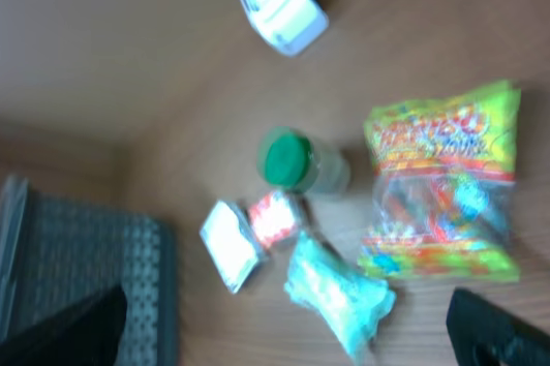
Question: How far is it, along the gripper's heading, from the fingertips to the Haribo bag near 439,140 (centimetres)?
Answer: 20.6 centimetres.

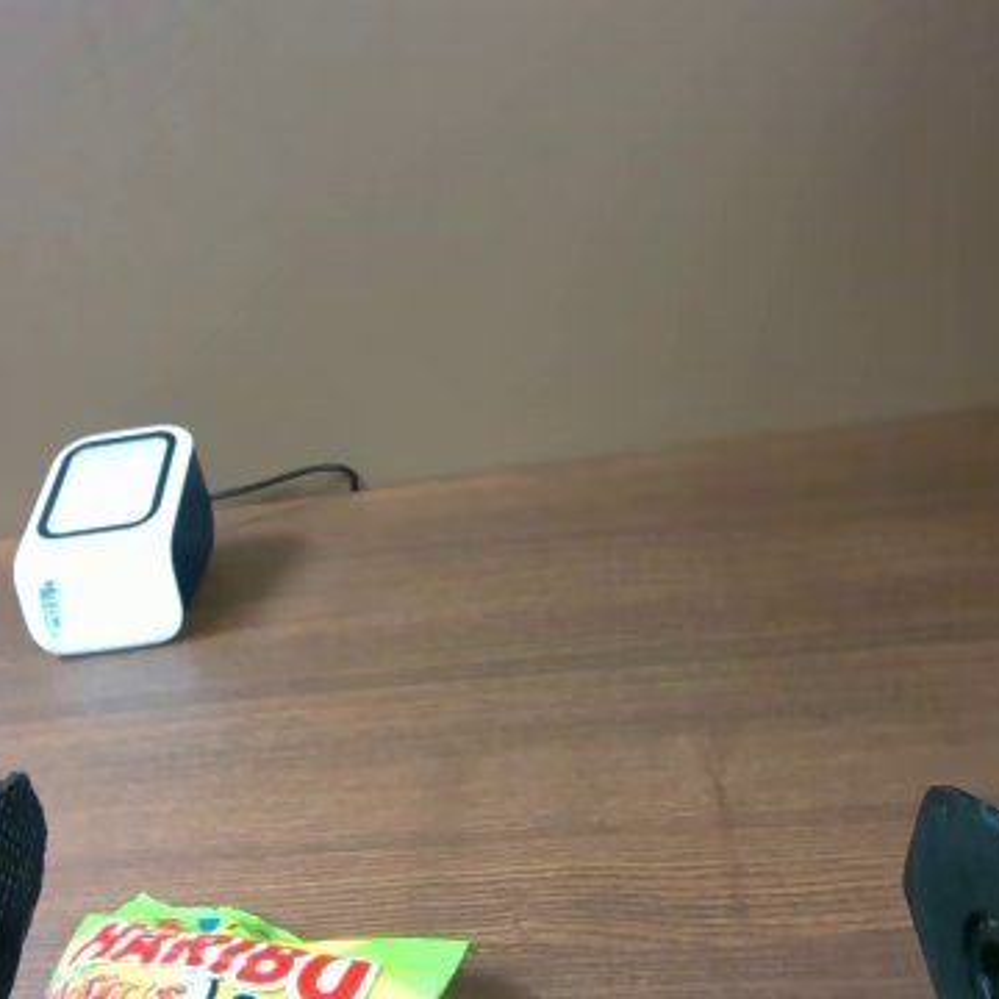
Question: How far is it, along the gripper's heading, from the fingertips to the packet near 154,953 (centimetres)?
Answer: 11.6 centimetres.

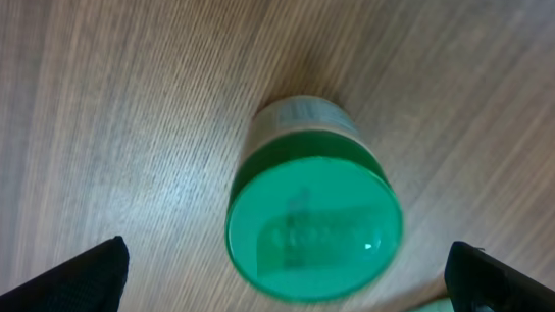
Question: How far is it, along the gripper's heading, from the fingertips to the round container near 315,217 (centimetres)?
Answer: 2.4 centimetres.

